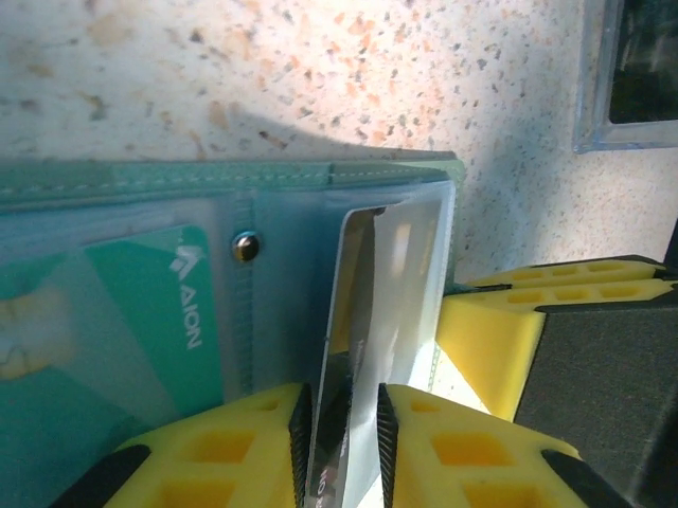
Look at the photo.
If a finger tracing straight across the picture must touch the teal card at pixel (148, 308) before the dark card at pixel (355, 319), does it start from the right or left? left
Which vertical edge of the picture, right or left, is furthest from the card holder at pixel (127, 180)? right
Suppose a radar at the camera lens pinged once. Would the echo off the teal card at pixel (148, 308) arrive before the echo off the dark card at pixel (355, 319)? yes
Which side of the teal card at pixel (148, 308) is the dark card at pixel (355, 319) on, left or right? right
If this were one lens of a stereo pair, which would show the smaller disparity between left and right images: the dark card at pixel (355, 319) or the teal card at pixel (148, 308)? the dark card
